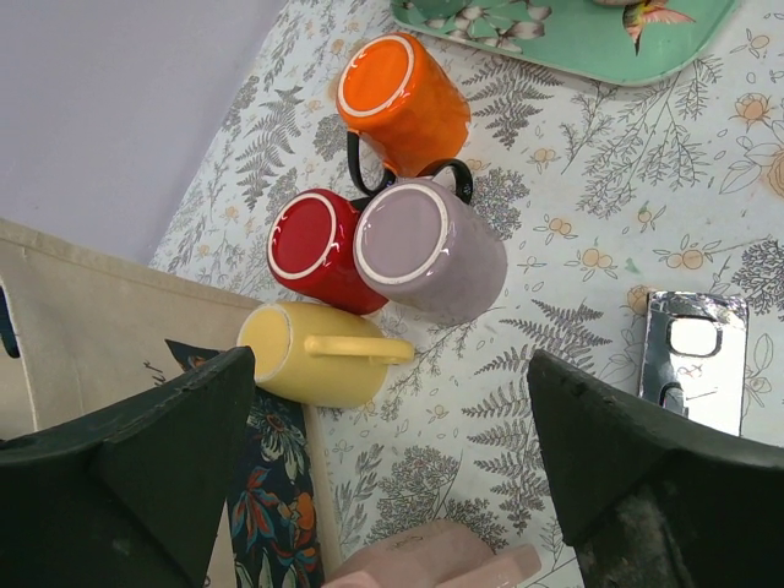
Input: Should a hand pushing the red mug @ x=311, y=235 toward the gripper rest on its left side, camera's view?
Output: yes
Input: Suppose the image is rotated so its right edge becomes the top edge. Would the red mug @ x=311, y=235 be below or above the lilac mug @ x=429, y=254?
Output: below
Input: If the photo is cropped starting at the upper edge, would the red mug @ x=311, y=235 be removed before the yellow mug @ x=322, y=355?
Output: yes
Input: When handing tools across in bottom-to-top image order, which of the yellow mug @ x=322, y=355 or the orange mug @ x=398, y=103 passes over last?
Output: the orange mug
